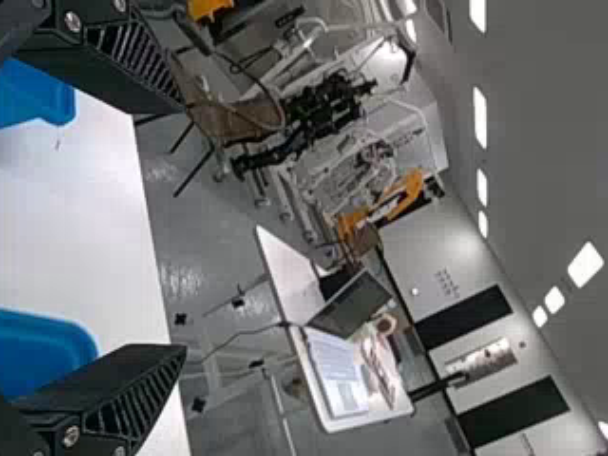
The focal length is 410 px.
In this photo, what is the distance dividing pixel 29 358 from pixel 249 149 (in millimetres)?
3861

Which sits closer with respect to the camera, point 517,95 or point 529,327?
point 517,95

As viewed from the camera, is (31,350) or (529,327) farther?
(529,327)

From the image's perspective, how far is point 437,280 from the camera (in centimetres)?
821.0

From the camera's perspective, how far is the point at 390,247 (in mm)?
8552

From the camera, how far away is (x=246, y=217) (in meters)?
3.355

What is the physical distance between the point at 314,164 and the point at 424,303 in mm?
4291

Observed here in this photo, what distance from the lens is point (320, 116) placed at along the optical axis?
329.2cm

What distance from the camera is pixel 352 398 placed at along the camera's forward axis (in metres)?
1.199

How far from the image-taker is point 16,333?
27.8cm

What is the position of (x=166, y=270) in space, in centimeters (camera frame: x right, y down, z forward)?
(-67.0, 20.9, 208.1)

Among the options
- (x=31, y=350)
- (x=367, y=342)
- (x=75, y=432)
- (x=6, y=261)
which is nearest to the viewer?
(x=75, y=432)

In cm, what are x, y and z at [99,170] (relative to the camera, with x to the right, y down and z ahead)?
(-26.7, -7.7, 56.3)

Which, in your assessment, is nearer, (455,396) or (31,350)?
(31,350)

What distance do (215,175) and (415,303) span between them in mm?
6231

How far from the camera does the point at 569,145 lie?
12.056 ft

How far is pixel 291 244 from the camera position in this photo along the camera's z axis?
4071mm

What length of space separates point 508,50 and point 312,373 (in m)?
4.165

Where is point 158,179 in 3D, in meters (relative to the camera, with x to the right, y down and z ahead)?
(-0.822, -0.277, 2.420)

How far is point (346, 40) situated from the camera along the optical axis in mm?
4727

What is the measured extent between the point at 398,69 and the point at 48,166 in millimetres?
5048

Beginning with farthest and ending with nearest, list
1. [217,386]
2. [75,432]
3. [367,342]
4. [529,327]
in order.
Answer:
[529,327] > [367,342] > [217,386] > [75,432]

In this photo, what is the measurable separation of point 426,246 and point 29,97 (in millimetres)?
8478
